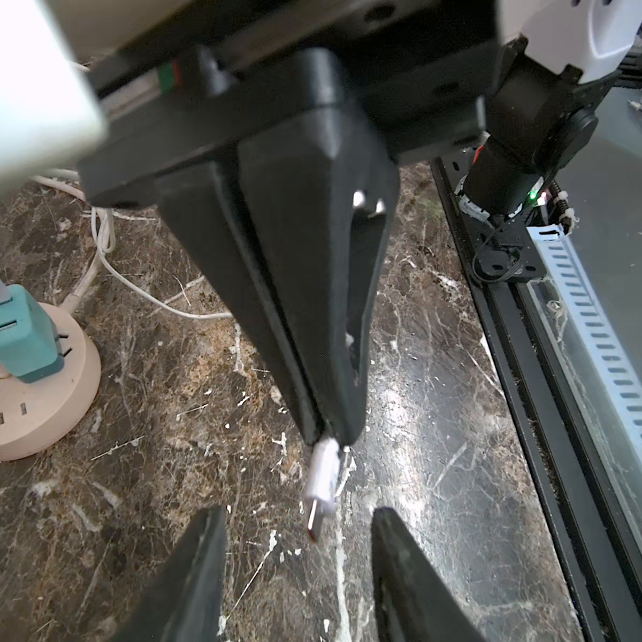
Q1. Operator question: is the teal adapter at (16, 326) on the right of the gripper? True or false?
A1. False

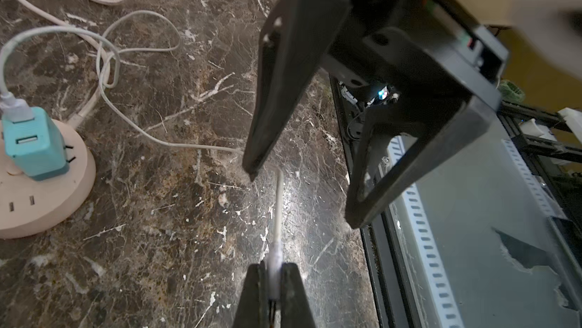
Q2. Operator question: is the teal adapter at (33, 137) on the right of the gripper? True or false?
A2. False

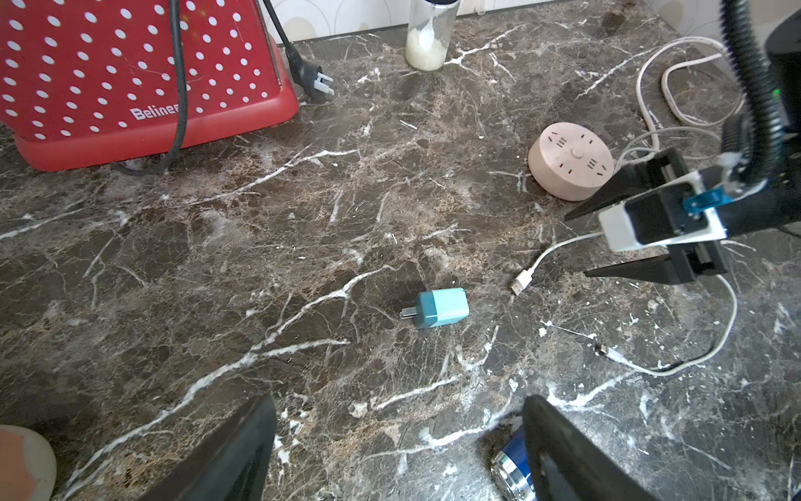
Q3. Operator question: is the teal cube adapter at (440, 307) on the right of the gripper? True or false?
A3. True

